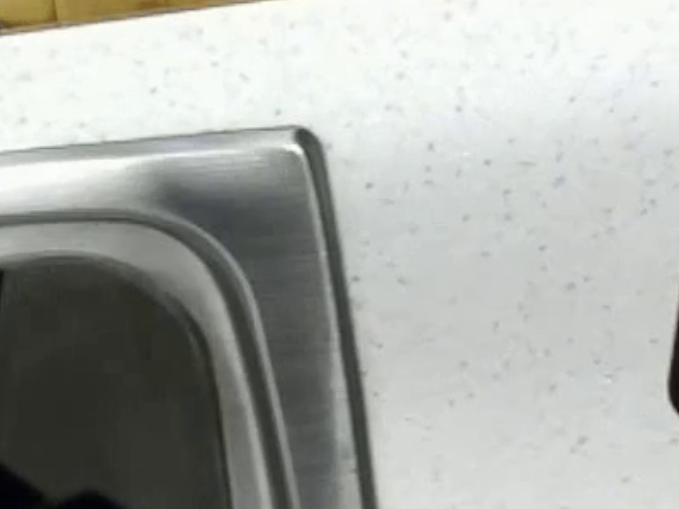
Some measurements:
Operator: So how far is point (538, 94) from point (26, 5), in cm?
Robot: 90.5 centimetres
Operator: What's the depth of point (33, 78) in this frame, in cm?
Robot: 40.3 centimetres
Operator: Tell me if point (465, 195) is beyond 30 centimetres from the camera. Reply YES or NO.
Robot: YES
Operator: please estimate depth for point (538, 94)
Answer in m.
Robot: 0.429 metres
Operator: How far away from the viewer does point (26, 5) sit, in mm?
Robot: 1224 millimetres
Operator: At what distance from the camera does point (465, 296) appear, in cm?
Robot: 44.3 centimetres
